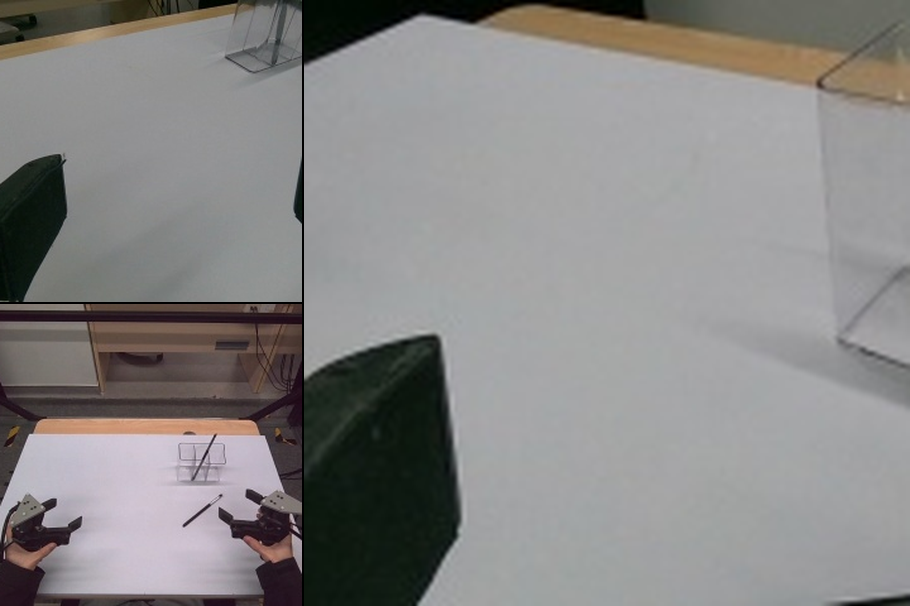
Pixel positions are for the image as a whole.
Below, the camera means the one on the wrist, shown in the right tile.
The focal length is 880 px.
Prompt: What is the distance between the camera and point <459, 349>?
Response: Point <459, 349> sits about 35.9 cm away.

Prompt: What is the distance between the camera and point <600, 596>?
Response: Point <600, 596> sits about 24.9 cm away.

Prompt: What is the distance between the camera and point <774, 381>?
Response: Point <774, 381> sits about 30.5 cm away.

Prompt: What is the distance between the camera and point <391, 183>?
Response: Point <391, 183> sits about 49.2 cm away.

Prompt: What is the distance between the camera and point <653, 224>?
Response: Point <653, 224> sits about 40.8 cm away.

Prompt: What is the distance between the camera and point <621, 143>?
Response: Point <621, 143> sits about 48.2 cm away.

